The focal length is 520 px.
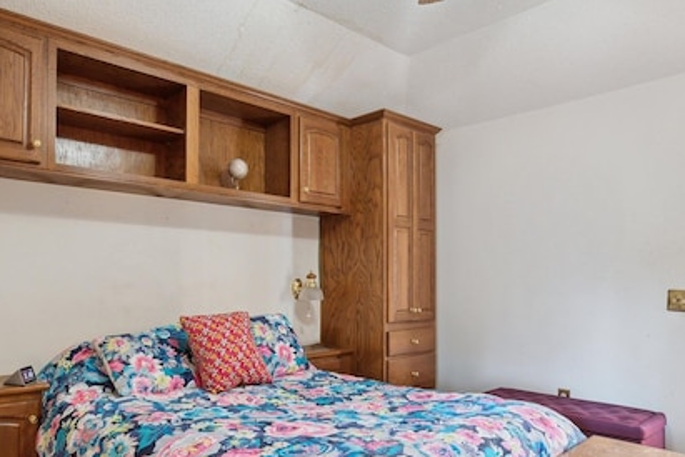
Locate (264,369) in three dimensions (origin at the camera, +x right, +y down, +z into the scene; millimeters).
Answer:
(-431, 768, 2746)

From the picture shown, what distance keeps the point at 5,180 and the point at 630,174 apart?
367cm

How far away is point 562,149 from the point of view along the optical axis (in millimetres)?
3823

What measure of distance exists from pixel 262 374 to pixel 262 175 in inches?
58.7

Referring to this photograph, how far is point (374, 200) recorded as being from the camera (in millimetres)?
3743

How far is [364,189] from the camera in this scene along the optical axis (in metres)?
3.80

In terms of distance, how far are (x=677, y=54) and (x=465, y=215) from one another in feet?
5.25

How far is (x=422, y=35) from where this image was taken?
3.55 m

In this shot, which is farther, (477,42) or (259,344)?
(477,42)

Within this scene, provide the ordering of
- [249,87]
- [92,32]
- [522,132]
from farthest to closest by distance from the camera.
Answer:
[522,132] > [249,87] > [92,32]

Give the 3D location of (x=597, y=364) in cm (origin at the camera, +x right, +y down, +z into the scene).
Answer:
(165, 90, 354)

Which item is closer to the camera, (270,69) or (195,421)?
(195,421)

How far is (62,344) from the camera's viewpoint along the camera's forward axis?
2654mm

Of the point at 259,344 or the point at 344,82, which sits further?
the point at 344,82

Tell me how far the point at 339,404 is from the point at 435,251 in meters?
2.25

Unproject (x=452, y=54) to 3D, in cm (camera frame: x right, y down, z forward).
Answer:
(72, -116, 373)

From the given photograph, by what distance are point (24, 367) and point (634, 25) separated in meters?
3.76

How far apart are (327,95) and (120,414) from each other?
8.60ft

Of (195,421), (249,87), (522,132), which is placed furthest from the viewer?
(522,132)

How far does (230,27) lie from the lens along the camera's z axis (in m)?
3.01

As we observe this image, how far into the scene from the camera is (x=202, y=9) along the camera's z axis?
2.83 metres

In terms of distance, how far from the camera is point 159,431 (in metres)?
1.71

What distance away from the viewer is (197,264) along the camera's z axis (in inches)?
129
